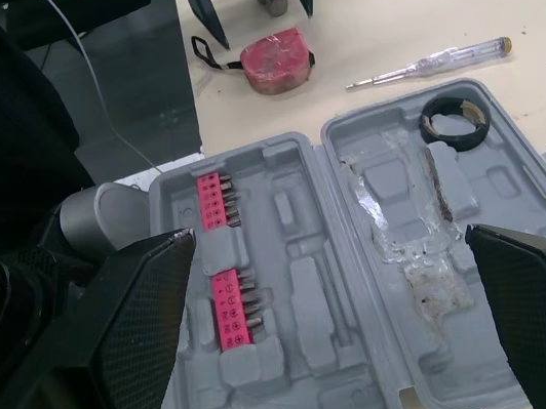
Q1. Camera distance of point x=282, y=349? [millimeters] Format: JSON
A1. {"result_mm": 220}

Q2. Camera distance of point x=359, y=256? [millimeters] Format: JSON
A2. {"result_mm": 238}

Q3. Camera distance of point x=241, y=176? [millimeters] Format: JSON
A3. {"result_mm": 293}

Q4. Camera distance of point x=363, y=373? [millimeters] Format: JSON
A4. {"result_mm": 207}

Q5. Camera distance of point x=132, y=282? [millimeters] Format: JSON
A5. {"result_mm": 69}

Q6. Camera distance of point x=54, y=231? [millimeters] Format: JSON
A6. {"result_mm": 365}

